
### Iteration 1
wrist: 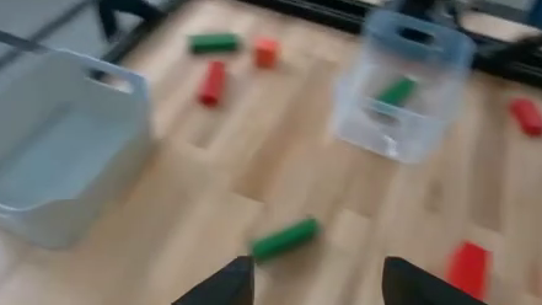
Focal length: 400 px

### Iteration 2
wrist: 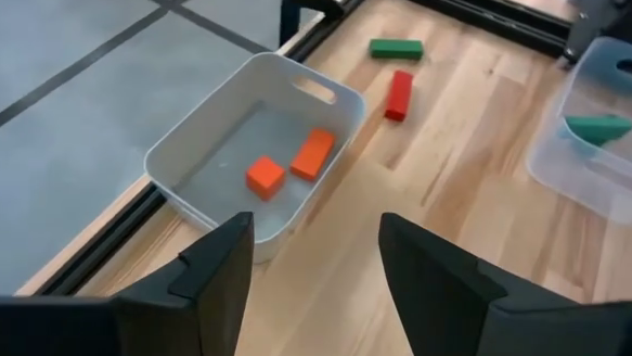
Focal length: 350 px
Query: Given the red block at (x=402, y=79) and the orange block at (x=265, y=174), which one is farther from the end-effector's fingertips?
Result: the red block
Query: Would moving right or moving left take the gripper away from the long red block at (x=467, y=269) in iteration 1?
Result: left
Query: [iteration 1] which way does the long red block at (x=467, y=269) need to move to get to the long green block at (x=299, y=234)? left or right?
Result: left
